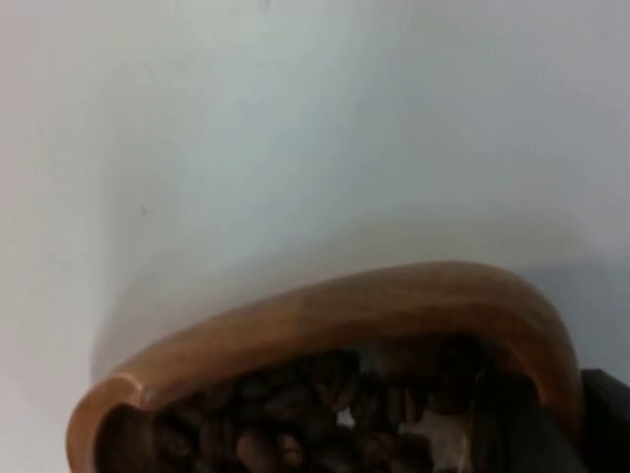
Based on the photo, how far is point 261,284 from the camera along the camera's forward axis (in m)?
0.14

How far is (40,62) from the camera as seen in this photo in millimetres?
133

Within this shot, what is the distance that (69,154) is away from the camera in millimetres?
136

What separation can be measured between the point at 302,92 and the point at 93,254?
0.200ft

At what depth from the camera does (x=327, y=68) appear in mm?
131

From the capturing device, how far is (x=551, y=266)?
13.7cm

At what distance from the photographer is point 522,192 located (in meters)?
0.13

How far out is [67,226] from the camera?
13.9 cm

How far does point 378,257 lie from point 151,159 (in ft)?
0.18

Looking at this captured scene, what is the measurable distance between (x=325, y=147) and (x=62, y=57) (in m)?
0.06

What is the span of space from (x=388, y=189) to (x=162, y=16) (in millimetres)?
61

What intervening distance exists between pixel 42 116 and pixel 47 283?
3.8 cm

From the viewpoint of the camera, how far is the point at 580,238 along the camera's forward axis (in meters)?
0.14

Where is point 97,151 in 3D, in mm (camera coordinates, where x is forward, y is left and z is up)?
(135, 48, 23)

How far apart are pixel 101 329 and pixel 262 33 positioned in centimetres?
7.7

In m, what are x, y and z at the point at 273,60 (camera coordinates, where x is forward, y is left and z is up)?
(0.131, 0.009, 0.042)

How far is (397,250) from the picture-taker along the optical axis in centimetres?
13.7

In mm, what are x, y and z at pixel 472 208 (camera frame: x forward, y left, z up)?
(135, -36, 10)
